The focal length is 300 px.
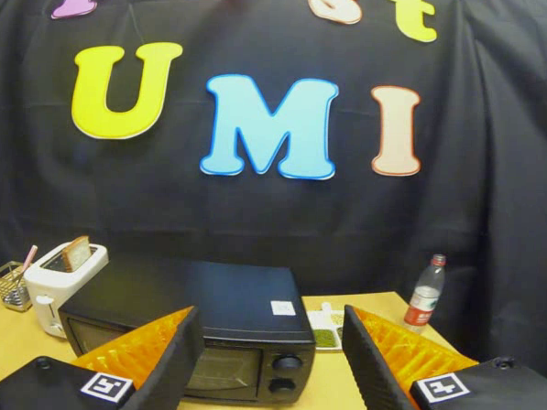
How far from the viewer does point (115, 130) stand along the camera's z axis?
704mm

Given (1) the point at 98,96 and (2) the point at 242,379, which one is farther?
(1) the point at 98,96

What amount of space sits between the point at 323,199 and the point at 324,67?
44.3 centimetres

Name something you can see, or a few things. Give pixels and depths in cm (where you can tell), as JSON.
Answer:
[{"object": "white slot toaster", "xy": [64, 280], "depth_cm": 40.0}, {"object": "wire holder", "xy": [11, 285]}, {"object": "black toaster oven", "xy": [225, 313], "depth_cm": 35.1}, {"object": "plastic bottle", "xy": [425, 294], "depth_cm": 55.2}]

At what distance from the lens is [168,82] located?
2.311ft

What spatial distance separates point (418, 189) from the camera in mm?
858

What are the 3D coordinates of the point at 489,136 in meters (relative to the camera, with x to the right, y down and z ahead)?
(0.704, -0.245, 0.743)

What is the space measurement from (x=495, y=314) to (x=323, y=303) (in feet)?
1.920

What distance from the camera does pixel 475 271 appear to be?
0.818m

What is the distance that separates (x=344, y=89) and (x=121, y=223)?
776 mm

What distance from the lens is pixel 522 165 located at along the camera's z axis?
0.637 meters

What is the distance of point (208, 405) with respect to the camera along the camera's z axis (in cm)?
33.3

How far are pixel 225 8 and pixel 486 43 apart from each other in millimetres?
901

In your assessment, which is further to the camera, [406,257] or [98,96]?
[406,257]

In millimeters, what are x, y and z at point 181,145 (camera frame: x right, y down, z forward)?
(-244, -177, 742)

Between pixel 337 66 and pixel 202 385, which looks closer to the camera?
pixel 202 385

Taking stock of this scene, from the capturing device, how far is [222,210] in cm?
78.7

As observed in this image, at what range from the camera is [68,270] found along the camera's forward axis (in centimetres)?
42.4
